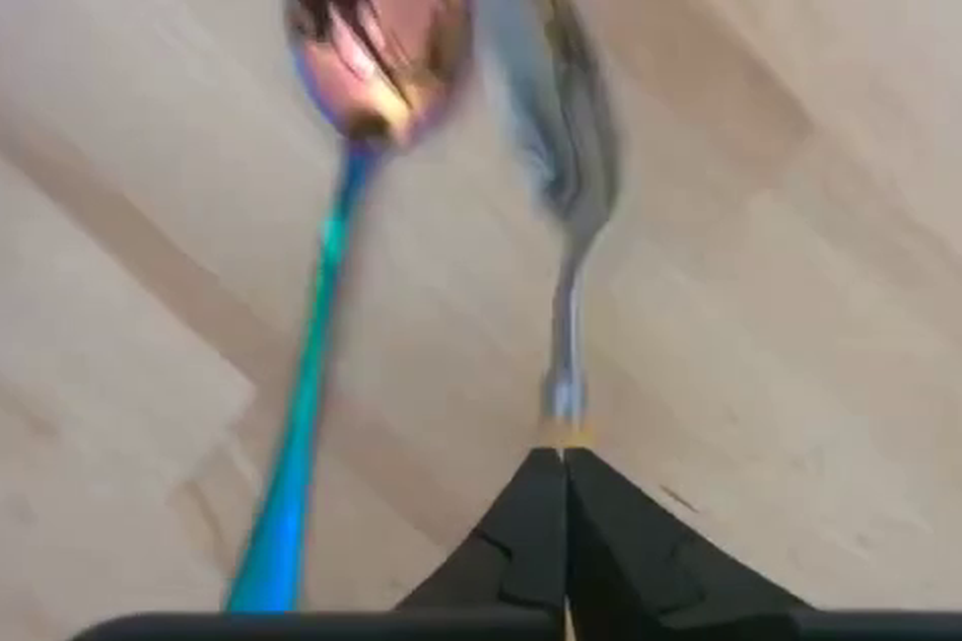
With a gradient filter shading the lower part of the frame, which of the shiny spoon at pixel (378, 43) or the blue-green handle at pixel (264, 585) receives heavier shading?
the blue-green handle
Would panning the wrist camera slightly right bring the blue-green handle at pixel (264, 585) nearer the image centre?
no
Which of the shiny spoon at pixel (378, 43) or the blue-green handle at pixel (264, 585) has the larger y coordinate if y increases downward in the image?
the blue-green handle
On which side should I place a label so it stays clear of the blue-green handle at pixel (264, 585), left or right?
right
